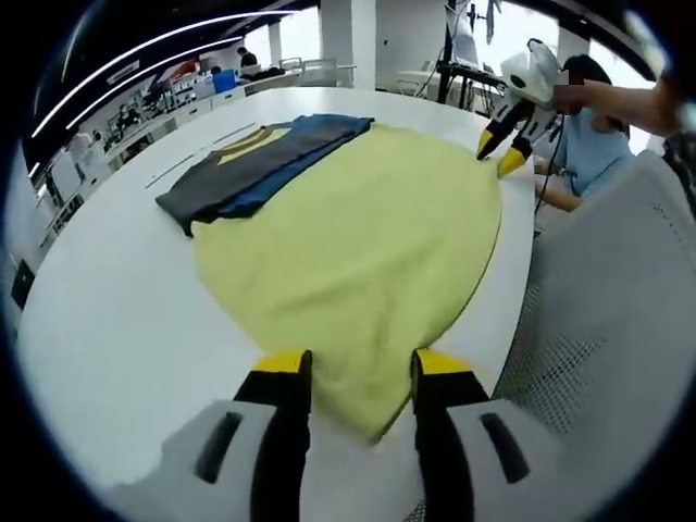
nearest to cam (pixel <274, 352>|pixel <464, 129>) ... Pixel <274, 352>
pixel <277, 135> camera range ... 35.0 cm
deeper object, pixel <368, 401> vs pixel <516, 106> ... Pixel <516, 106>
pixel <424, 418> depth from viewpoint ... 7.4 cm
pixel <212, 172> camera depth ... 27.4 cm
